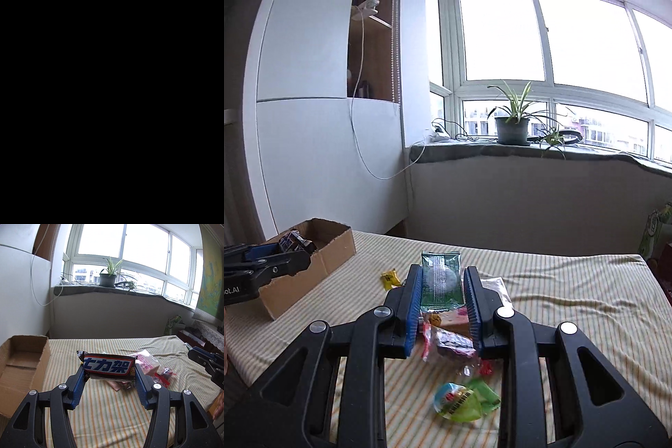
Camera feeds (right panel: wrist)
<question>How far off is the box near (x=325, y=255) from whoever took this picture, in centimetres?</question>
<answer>The box near (x=325, y=255) sits about 34 centimetres away.</answer>
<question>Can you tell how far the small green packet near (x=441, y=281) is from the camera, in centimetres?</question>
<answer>That's 12 centimetres.</answer>
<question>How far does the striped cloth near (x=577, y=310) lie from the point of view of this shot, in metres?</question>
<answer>0.26 metres.</answer>
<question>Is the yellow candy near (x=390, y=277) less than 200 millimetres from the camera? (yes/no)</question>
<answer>no</answer>
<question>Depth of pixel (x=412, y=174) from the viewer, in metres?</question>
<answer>It's 0.89 metres away.</answer>
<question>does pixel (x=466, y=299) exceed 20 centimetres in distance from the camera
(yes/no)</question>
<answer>no</answer>
